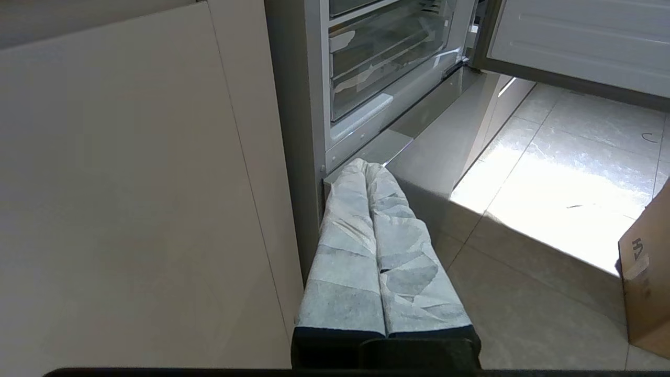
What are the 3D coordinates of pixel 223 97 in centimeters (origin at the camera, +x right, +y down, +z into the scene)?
(-13.6, -11.6, 40.7)

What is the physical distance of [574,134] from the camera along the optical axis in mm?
1776

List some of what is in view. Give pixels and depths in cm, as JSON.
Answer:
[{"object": "tiled floor", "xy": [549, 178], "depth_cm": 153.9}, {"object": "cardboard box", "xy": [646, 283], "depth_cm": 101.9}]

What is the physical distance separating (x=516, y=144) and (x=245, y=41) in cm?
166.2

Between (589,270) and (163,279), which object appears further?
(589,270)

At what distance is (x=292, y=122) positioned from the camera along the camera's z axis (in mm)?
557

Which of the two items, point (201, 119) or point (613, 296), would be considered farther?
point (613, 296)

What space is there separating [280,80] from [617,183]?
171.1 centimetres

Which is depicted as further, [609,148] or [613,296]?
[609,148]

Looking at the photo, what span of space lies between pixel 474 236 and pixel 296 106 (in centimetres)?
101.8

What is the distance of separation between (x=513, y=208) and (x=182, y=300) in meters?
1.33

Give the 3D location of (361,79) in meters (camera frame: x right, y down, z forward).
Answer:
(0.045, -0.206, 0.610)

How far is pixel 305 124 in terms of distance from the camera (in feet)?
1.81

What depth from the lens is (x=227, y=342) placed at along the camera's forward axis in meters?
0.63

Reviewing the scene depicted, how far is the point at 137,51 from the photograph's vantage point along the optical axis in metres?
0.31

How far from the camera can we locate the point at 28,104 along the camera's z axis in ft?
0.88

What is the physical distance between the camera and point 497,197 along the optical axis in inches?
57.28

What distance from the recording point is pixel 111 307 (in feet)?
1.32
